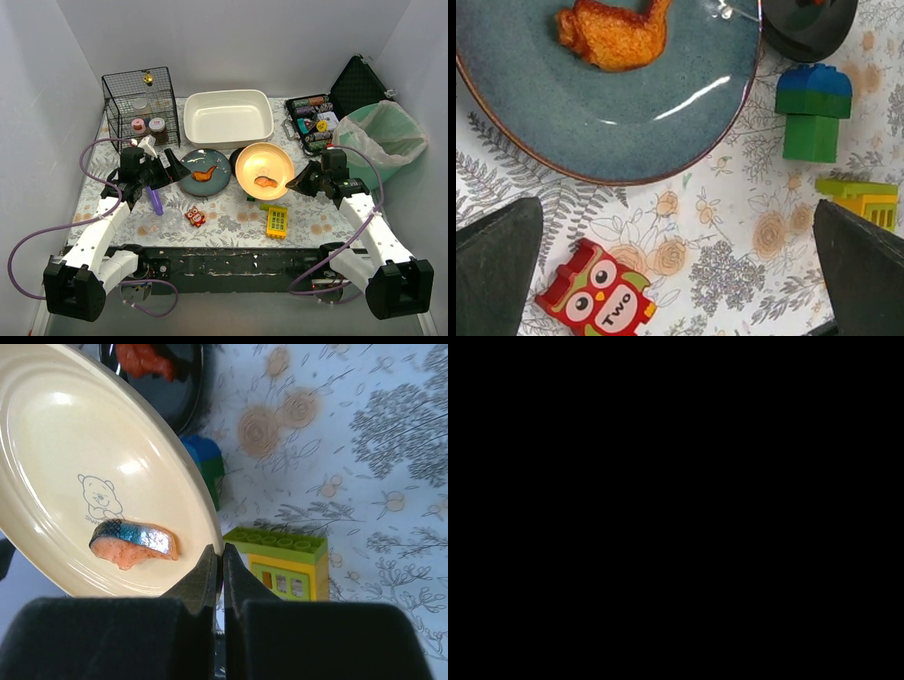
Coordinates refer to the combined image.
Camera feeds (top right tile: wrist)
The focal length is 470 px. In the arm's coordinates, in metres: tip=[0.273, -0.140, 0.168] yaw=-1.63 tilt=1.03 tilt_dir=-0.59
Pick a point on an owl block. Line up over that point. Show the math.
Owl block: at (596, 300)
Going straight down, the gripper lands at: (513, 176)
Offset right in the image ≈ 0.045 m
Offset up in the image ≈ -0.076 m
Image right, in the arm's axes = (cos(yaw), sin(yaw)) = (cos(-1.63), sin(-1.63)) = (-0.059, -0.998)
Image up, in the arm's axes = (-sin(yaw), cos(yaw)) = (0.998, -0.059)
Move = offset right * image right + offset up * image up = 0.045 * (-0.059, -0.998) + (-0.076) * (0.998, -0.059) = (-0.079, -0.040) m
New position = tip + move = (0.273, -0.140) + (-0.079, -0.040) = (0.194, -0.180) m
Distance to move = sqrt((-0.079)^2 + (-0.040)^2) = 0.089 m
Lined up before the move (within 0.02 m)? 0.089 >= 0.02, so no
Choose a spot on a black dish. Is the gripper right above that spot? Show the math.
Black dish: at (812, 26)
Going straight down, the gripper lands at: (513, 176)
Offset right in the image ≈ 0.249 m
Offset up in the image ≈ 0.117 m
Image right, in the arm's axes = (cos(yaw), sin(yaw)) = (cos(-1.63), sin(-1.63)) = (-0.059, -0.998)
Image up, in the arm's axes = (-sin(yaw), cos(yaw)) = (0.998, -0.059)
Move = offset right * image right + offset up * image up = 0.249 * (-0.059, -0.998) + 0.117 * (0.998, -0.059) = (0.102, -0.255) m
New position = tip + move = (0.273, -0.140) + (0.102, -0.255) = (0.375, -0.395) m
Distance to move = sqrt(0.102^2 + (-0.255)^2) = 0.275 m
Lined up (within 0.02 m)? 0.275 >= 0.02, so no
